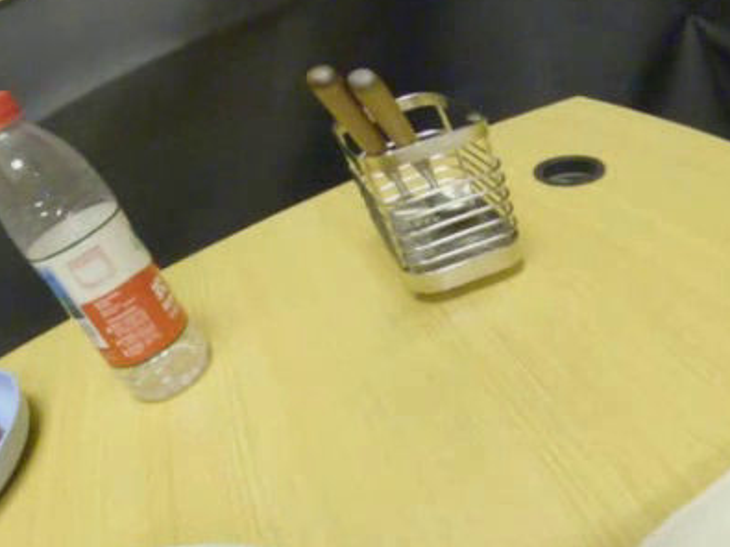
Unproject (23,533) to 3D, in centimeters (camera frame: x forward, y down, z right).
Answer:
(25.6, 15.9, -18.5)

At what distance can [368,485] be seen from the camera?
0.23 metres

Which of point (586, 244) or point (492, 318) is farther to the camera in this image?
point (586, 244)

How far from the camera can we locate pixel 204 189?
0.63 meters

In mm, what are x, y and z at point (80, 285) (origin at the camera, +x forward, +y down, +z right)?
(290, 3, -148)

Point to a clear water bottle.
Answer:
[93, 254]

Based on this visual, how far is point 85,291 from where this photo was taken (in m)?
0.29

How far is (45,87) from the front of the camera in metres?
0.53

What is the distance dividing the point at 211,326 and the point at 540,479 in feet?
0.86

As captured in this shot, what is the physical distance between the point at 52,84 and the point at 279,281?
365 mm

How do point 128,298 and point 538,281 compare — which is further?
point 538,281

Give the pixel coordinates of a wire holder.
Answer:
[446, 198]

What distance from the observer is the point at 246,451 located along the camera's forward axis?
10.78 inches

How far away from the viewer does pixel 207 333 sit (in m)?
0.39

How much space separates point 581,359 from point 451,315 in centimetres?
8.4

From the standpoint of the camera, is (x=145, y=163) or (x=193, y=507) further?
(x=145, y=163)

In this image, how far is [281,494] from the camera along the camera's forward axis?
242 mm

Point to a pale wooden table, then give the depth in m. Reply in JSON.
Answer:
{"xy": [485, 420], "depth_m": 0.250}

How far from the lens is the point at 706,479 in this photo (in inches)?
7.34

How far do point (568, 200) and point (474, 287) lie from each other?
12.5cm
